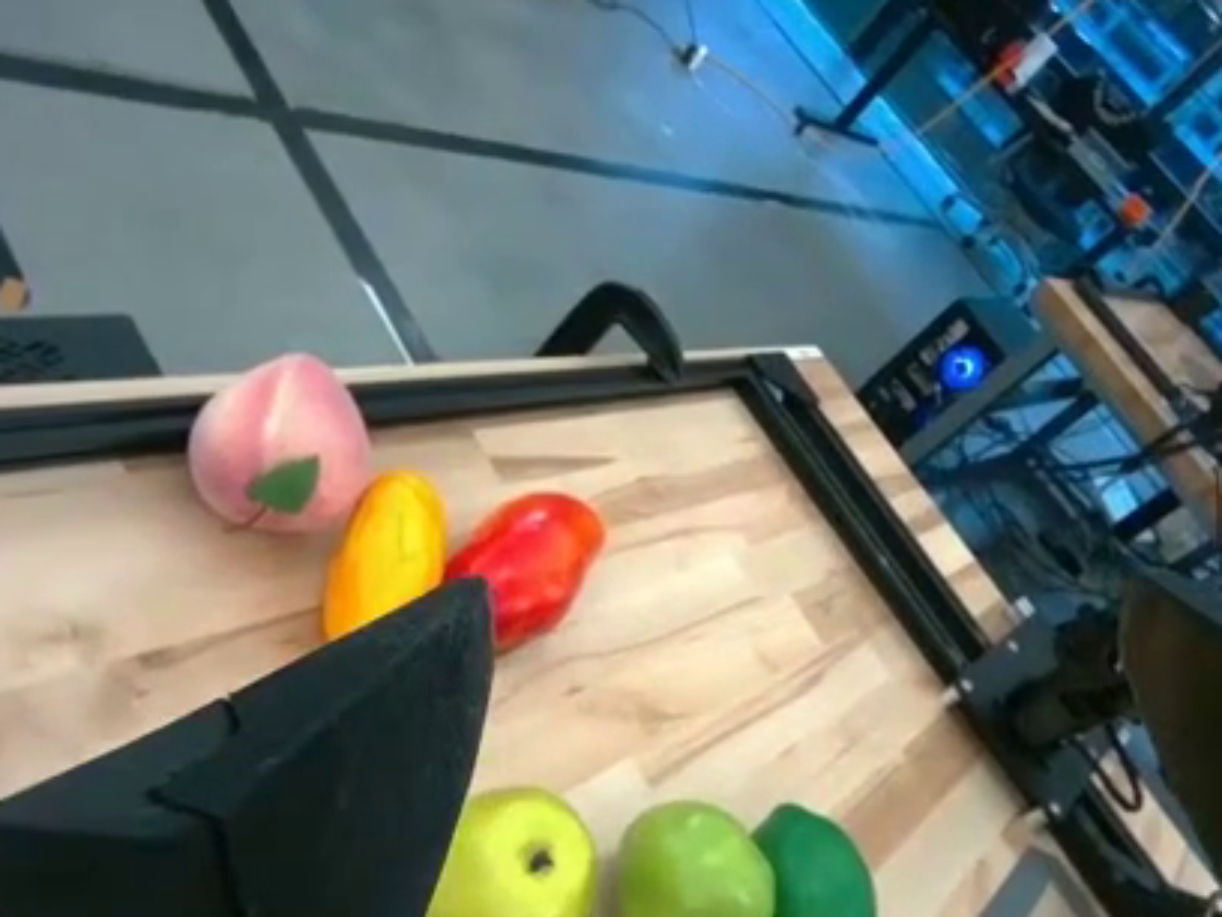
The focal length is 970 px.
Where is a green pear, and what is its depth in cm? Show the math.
Position in the image: (693, 870)
Edge pixels: (618, 890), (774, 890)
Apparent size = 774 - 618 = 156 px
Real size ≈ 7.3 cm
Depth = focal length × real size / apparent size = 970 × 7.3 / 156 = 45.4 cm
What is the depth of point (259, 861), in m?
0.06
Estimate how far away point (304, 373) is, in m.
0.45
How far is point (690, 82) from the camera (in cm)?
415.0
